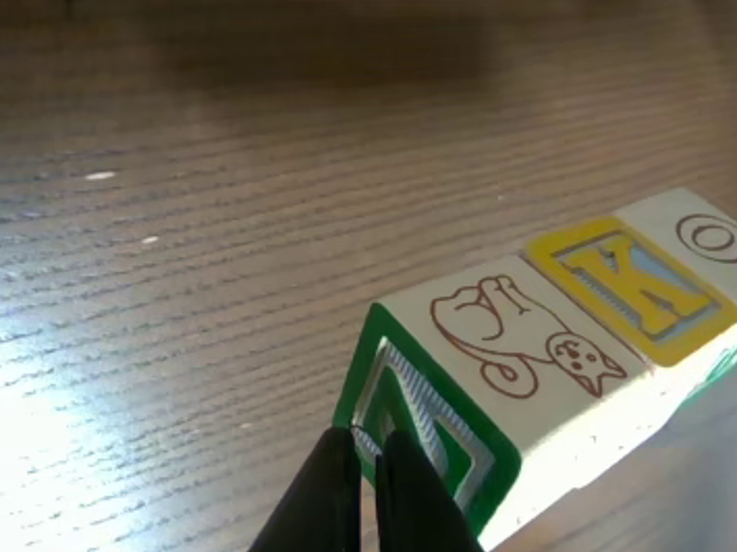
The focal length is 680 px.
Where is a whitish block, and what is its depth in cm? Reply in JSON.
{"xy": [493, 370], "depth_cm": 8.8}
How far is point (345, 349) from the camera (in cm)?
18.7
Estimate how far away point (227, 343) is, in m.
0.17
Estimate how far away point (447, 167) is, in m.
0.19
